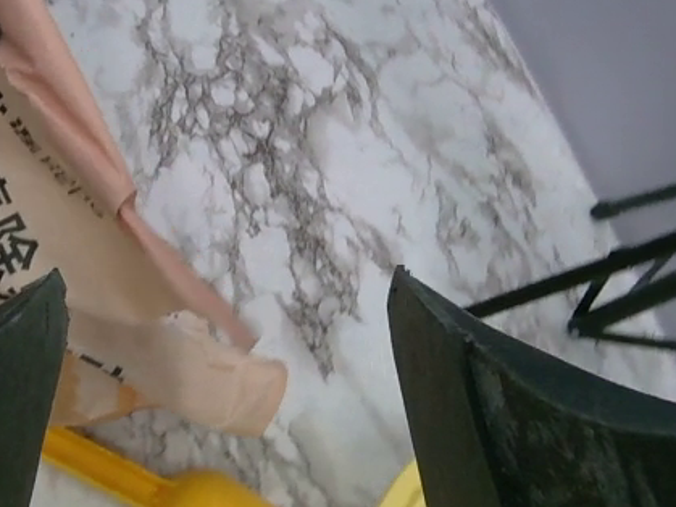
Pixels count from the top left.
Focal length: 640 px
Operator: In the frame, are the jaws right or left of the yellow handle @ (66, 449)?
Robot: right
Operator: is the bag @ (7, 186) farther from the camera than the yellow handle @ (66, 449) or closer? one word please
Robot: closer
Operator: which way from the bag @ (7, 186) is the gripper in the image, left or right?
Robot: right
Operator: Quick one: in the image, is the yellow handle @ (66, 449) down or up from the bag @ (7, 186)?
Robot: down
